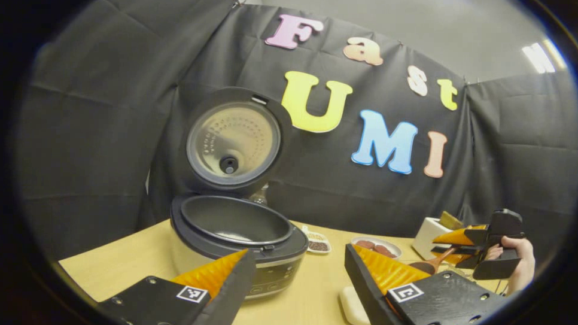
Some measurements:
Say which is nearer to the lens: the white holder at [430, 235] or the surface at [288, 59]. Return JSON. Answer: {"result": "white holder at [430, 235]"}
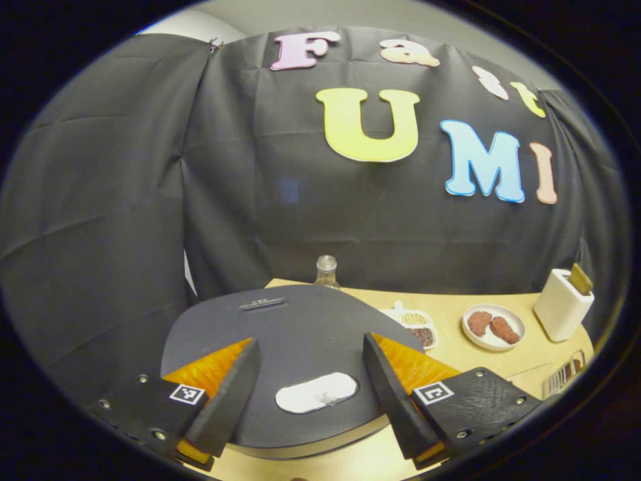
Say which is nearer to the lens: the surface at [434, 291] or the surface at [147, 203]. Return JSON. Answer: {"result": "surface at [147, 203]"}
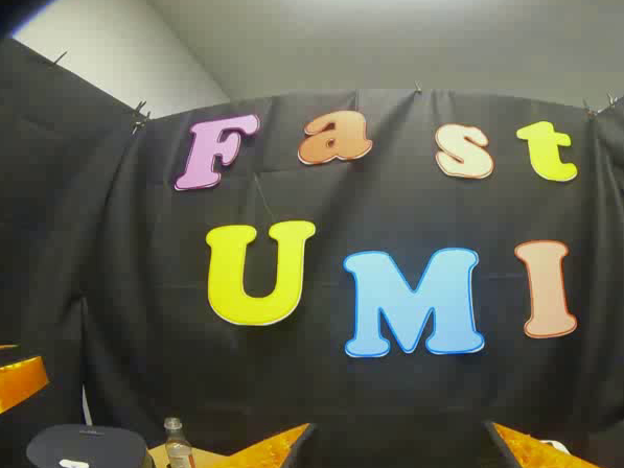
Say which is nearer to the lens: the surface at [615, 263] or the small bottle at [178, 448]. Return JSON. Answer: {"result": "small bottle at [178, 448]"}
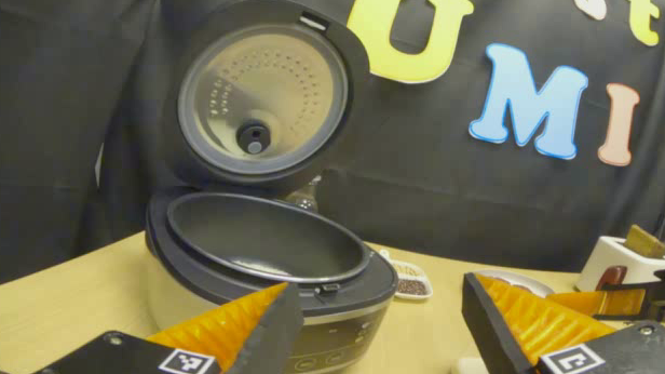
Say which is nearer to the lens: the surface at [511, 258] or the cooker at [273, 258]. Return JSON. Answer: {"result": "cooker at [273, 258]"}
